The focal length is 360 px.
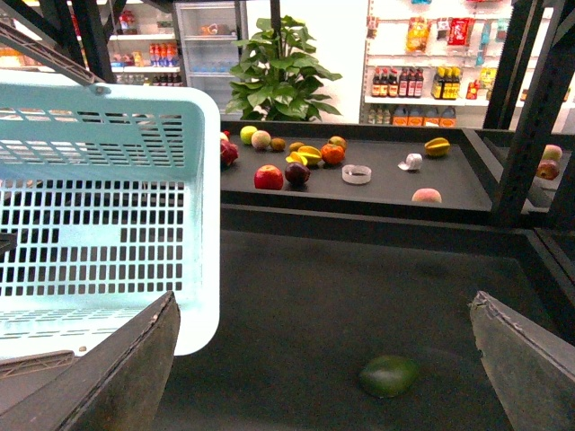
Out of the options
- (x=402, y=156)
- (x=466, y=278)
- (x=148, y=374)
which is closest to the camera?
(x=148, y=374)

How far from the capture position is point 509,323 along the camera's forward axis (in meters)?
0.083

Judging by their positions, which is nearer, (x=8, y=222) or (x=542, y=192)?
(x=8, y=222)

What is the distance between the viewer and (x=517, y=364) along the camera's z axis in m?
0.080

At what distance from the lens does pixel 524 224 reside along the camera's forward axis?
858mm

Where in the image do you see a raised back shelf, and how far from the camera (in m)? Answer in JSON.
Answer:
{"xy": [377, 189], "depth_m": 1.111}

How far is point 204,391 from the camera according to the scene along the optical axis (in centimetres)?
55.1

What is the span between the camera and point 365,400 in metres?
0.525

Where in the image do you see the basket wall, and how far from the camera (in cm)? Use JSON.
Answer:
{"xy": [108, 215], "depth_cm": 52.7}

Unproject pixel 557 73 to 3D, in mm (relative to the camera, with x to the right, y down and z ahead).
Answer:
(491, -268, 646)

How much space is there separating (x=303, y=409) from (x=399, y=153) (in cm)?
106.5

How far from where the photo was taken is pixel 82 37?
0.834 metres

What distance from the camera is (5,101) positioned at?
33.9 centimetres

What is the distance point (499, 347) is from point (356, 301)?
63.8 cm

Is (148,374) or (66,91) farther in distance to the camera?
(66,91)

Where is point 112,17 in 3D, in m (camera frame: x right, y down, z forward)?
(-0.442, -0.511, 0.892)

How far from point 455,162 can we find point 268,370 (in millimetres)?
1032

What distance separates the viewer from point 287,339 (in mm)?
628

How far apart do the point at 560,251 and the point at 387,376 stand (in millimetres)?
500
